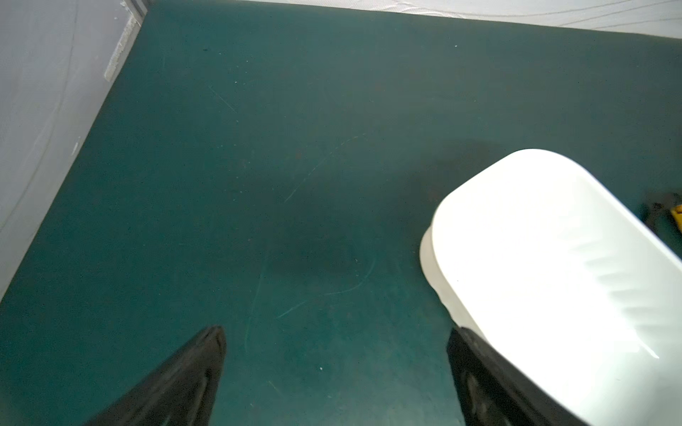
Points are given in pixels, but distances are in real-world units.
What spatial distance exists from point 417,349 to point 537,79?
0.367 meters

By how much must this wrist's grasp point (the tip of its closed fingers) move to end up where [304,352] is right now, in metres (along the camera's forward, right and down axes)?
(0.112, -0.029, 0.068)

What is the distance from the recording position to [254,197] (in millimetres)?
256

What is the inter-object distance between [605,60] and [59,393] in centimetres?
71.6

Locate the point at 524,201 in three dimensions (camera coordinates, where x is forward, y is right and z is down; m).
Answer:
(0.258, 0.202, -0.005)

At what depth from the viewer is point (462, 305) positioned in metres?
0.166

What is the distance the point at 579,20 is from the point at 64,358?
741 mm

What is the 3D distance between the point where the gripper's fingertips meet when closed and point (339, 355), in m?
0.132

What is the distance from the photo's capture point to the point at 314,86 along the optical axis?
313mm

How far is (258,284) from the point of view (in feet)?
0.740

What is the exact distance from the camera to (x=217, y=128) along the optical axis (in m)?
0.286

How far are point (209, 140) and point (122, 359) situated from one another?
0.694ft

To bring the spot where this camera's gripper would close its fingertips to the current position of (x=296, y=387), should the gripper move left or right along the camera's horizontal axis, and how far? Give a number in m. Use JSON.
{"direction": "left", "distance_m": 0.034}

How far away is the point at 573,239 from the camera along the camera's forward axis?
22.6 centimetres

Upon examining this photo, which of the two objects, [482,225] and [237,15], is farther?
[237,15]

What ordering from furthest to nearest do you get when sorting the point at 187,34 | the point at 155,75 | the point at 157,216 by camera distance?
the point at 187,34 > the point at 155,75 > the point at 157,216

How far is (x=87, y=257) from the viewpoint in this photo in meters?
0.230

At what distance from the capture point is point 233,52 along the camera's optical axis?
332 mm

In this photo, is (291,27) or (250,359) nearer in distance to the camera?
(250,359)

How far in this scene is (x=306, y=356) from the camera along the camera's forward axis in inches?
8.12

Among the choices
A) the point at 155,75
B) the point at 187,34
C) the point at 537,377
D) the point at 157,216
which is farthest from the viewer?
the point at 187,34

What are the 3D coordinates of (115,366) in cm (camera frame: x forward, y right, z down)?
(20.1, -18.7, 12.7)

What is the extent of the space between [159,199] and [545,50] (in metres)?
0.543

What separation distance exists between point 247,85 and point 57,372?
1.051 feet

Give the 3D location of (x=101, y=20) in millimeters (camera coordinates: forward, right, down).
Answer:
(298, -296, -218)

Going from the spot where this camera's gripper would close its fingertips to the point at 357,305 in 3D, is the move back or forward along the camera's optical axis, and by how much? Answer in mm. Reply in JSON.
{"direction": "forward", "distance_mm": 125}

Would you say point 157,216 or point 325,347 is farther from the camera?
point 157,216
